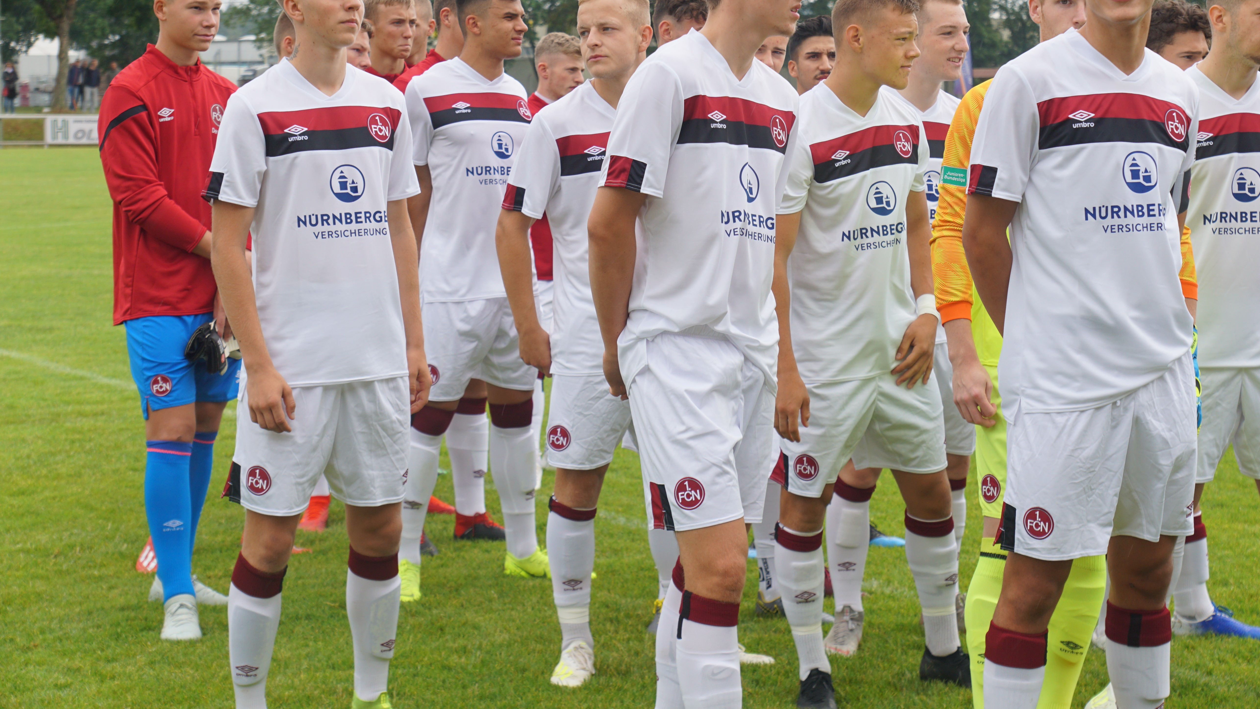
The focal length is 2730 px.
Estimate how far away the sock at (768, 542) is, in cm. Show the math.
Endpoints: (767, 479), (766, 603)
True size ≈ 34.6 cm
Size in pixels = sqrt((767 - 766)^2 + (603 - 479)^2) = 124 px
Distance = focal length * true size / size in pixels = 2730 * 34.6 / 124 = 761.8 cm
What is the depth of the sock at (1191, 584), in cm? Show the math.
Endpoints: (1187, 542), (1195, 621)
True size ≈ 21.5 cm
Size in pixels = sqrt((1195 - 1187)^2 + (621 - 542)^2) = 79 px
Distance = focal length * true size / size in pixels = 2730 * 21.5 / 79 = 743.0 cm
